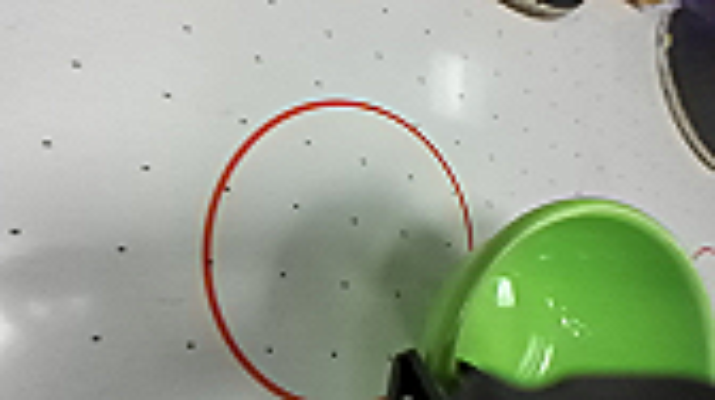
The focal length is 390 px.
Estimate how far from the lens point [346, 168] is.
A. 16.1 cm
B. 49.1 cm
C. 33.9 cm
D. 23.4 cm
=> A. 16.1 cm
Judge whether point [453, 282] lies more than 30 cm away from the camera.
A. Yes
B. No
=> B. No
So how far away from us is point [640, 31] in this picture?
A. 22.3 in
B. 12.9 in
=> B. 12.9 in
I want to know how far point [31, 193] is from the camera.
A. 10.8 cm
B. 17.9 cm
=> A. 10.8 cm
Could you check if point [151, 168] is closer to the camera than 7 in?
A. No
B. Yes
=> B. Yes
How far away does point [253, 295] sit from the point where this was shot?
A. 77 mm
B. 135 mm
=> B. 135 mm
